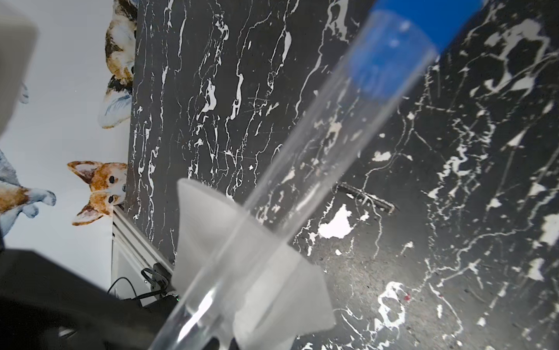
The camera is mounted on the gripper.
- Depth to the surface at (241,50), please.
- Roughly 0.328 meters
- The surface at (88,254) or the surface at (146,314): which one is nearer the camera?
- The surface at (146,314)
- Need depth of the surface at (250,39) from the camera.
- Roughly 0.320 meters
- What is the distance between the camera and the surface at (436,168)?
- Roughly 0.220 meters
